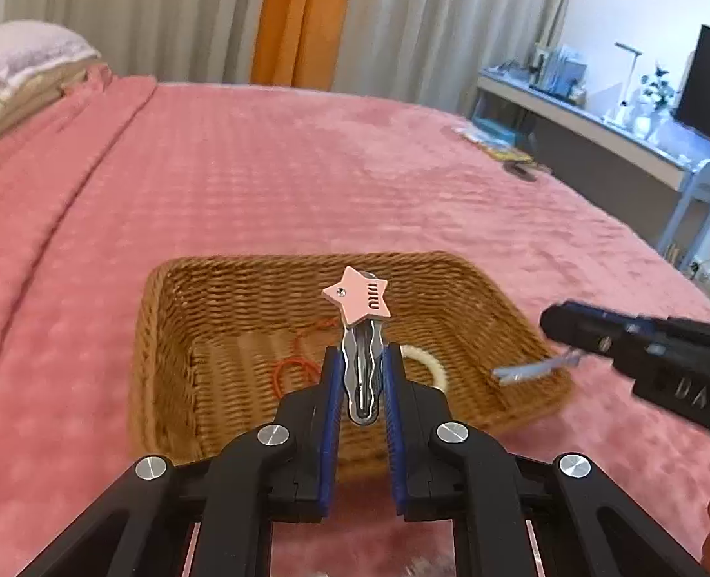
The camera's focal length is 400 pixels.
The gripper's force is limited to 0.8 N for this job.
Input: How far off is the spot at column 379, row 117 from whoever took this picture (millimetres)?
Output: 1093 millimetres.
Input: For the wicker basket at column 211, row 298 and the pink star at column 361, row 300, which is farther from the camera?
Output: The wicker basket.
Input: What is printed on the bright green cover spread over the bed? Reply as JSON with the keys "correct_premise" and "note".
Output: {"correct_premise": false, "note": "The cover on the bed is pink, not bright green."}
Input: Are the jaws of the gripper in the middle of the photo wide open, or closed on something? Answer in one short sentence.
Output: The jaws are closed on a small metal item with a star on its end.
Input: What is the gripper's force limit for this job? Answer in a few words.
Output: 0.8 N
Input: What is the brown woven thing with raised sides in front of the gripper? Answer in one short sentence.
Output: It is a wicker basket.
Input: What is the true 3D distance from the pink star at column 361, row 300 to the wicker basket at column 211, row 298 (millimetres)?
Output: 203 millimetres.
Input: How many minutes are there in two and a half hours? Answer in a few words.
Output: 150 minutes
